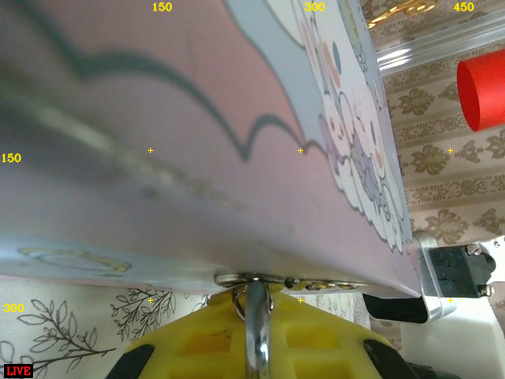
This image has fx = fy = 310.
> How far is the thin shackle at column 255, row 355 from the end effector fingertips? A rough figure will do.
roughly 4 centimetres
